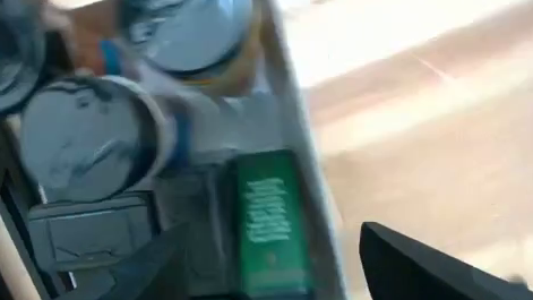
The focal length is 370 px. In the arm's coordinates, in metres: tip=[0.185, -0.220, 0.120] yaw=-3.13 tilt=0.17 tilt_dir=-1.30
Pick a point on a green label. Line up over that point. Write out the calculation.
Green label: at (272, 232)
Spot straight below the gripper: (269, 198)
Error right in the picture ≈ 0.001 m
Error up in the picture ≈ -0.014 m
Picture right, in the arm's axes = (cos(yaw), sin(yaw)) = (cos(-3.13), sin(-3.13)) = (-1.000, -0.012)
Picture up, in the arm's axes = (-sin(yaw), cos(yaw)) = (0.012, -1.000)
Move = error right * picture right + error up * picture up = 0.001 * (-1.000, -0.012) + (-0.014) * (0.012, -1.000) = (-0.001, 0.014) m
Goal = tip + move = (0.185, -0.220) + (-0.001, 0.014) = (0.184, -0.206) m
Length of the move = sqrt((-0.001)^2 + 0.014^2) = 0.014 m
Already lined up (within 0.02 m)? 0.014 < 0.02, so yes
